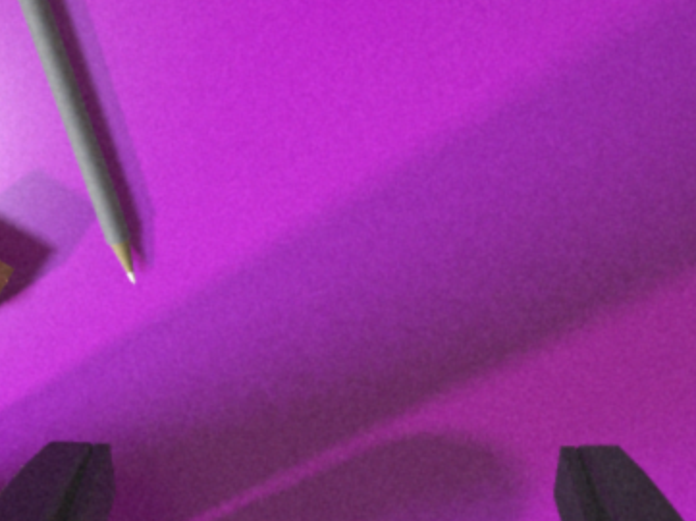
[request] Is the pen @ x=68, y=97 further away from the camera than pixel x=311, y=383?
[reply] No
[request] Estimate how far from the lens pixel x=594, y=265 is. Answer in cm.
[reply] 33.0 centimeters
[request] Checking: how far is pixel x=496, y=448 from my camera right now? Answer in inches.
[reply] 14.4 inches
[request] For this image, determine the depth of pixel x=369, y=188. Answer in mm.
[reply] 318 millimeters
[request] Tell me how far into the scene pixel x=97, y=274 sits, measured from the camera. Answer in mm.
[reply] 333 millimeters
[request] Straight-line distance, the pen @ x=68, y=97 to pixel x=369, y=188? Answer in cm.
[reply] 10.0 centimeters
